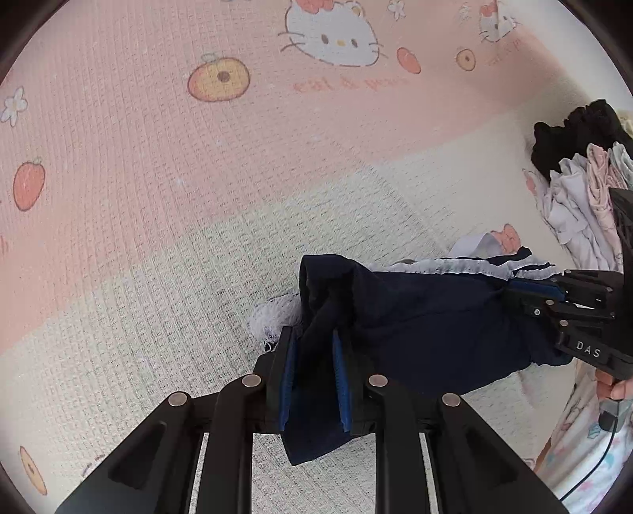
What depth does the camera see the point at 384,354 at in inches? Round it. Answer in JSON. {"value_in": 5}
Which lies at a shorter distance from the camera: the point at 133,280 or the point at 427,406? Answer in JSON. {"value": "point at 427,406"}
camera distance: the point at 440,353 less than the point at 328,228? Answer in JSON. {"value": true}
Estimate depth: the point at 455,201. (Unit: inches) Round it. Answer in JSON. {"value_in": 8}
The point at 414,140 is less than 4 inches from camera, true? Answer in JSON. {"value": false}
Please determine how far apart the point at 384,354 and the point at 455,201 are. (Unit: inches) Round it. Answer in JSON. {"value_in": 7}
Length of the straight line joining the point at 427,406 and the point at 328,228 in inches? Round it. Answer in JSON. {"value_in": 5}
